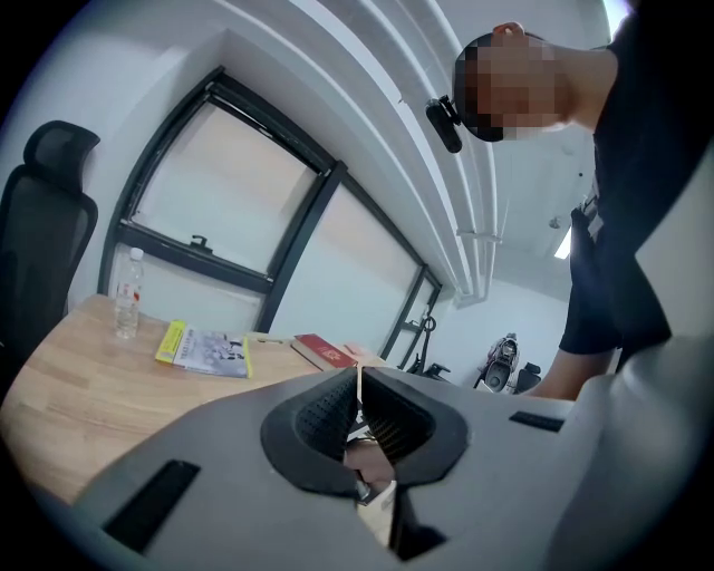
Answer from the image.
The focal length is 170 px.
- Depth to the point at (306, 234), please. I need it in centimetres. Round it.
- About 96cm
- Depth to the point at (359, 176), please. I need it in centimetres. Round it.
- About 107cm
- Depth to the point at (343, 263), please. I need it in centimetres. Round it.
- About 134cm
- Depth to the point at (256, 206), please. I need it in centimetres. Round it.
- About 79cm
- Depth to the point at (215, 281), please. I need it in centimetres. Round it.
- About 75cm
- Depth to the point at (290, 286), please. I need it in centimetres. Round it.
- About 108cm
